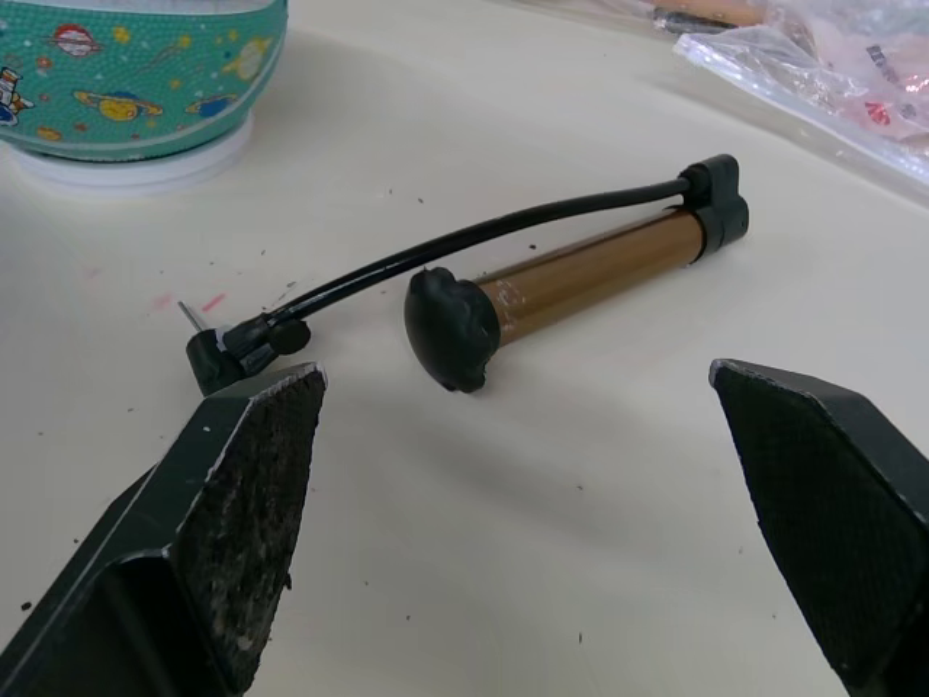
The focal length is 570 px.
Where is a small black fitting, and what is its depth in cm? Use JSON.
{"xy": [453, 327], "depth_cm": 19.6}
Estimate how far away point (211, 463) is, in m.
0.064
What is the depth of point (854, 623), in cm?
6.6
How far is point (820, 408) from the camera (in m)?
0.072
